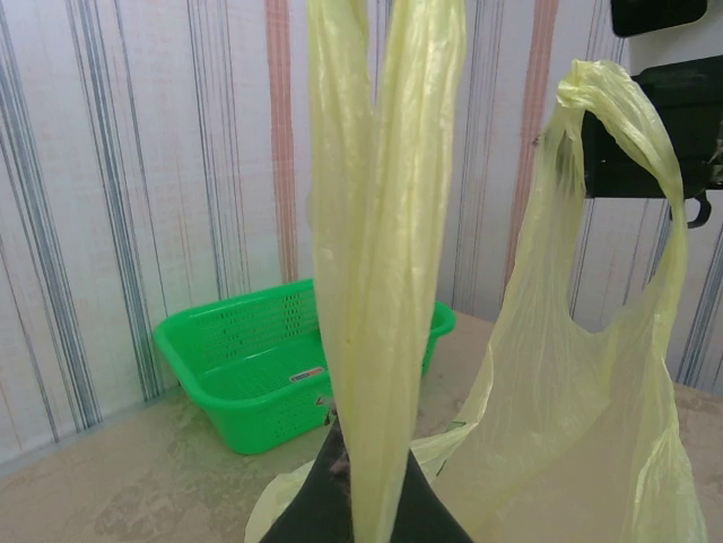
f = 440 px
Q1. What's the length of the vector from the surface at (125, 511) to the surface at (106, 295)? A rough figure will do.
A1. ~26 centimeters.

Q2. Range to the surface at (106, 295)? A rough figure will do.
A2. ~56 centimeters.

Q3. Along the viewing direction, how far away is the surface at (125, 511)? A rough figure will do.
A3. ~43 centimeters.

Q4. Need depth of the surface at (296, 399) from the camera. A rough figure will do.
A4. ~48 centimeters.

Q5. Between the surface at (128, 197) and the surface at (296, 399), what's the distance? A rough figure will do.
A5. ~33 centimeters.

